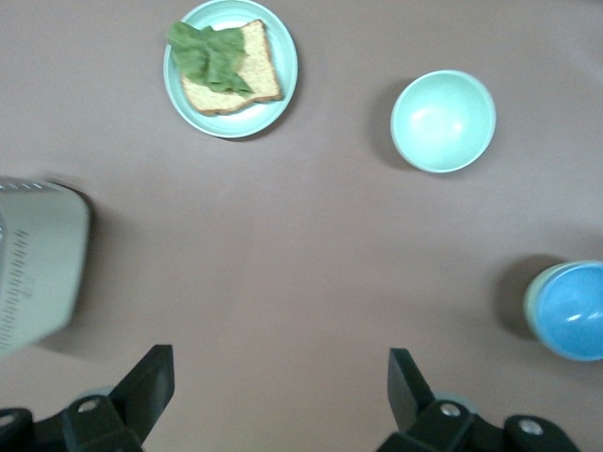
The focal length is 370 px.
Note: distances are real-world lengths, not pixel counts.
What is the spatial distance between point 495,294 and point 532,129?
25.4 centimetres

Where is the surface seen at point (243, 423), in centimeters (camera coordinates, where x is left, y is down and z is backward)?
(10.5, 33.4, -62.8)

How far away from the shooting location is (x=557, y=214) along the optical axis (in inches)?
21.45

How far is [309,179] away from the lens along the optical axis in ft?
1.875

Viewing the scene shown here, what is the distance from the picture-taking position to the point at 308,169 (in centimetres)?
57.0

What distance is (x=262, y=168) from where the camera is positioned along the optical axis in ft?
1.889

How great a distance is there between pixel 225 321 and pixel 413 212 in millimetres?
353

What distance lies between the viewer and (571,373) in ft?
1.865

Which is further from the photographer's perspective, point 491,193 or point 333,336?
point 333,336

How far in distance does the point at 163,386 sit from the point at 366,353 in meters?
0.500

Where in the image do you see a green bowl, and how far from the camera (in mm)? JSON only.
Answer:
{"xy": [533, 300], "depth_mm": 508}

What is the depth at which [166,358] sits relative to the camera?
14.4 centimetres

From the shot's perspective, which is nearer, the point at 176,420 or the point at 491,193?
the point at 491,193

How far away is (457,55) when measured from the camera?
0.533 m

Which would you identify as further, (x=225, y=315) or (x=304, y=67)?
(x=225, y=315)

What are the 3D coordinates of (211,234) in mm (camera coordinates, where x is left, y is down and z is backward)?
(151, 6, -595)

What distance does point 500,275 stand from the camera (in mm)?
562

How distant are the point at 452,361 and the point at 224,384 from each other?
381 millimetres
